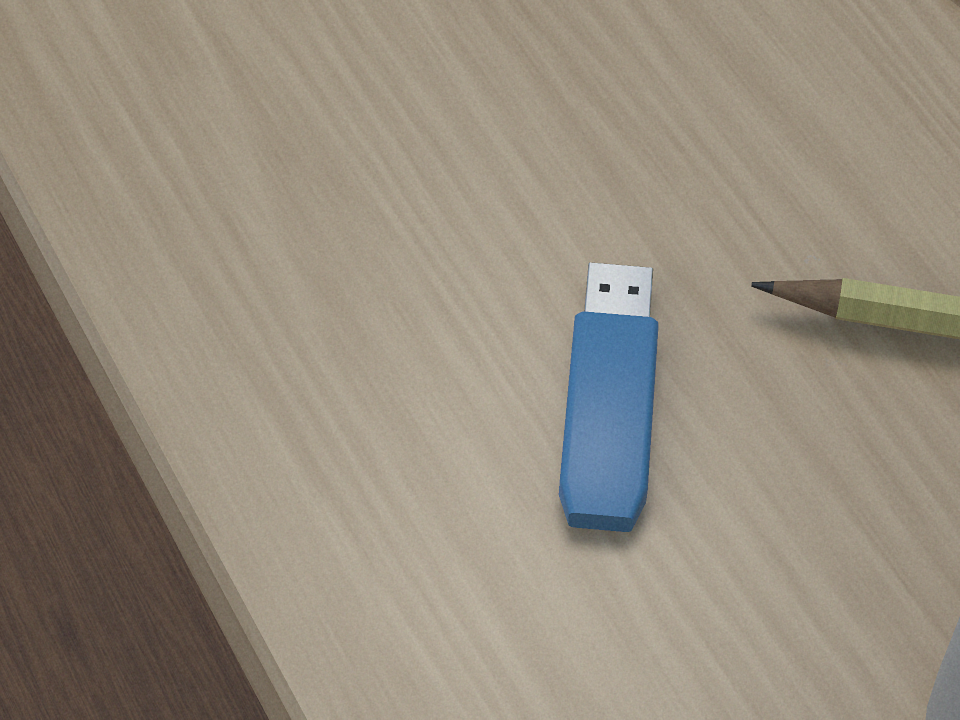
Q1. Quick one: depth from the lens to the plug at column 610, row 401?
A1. In camera coordinates, the plug at column 610, row 401 has a depth of 0.40 meters.

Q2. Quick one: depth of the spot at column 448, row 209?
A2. In camera coordinates, the spot at column 448, row 209 has a depth of 0.44 meters.

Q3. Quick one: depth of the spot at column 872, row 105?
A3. In camera coordinates, the spot at column 872, row 105 has a depth of 0.45 meters.

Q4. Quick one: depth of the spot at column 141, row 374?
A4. In camera coordinates, the spot at column 141, row 374 has a depth of 0.41 meters.

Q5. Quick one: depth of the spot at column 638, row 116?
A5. In camera coordinates, the spot at column 638, row 116 has a depth of 0.45 meters.

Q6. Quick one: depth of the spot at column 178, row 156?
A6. In camera coordinates, the spot at column 178, row 156 has a depth of 0.44 meters.

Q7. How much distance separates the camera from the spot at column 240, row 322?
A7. In this image, the depth of the spot at column 240, row 322 is roughly 0.42 meters.

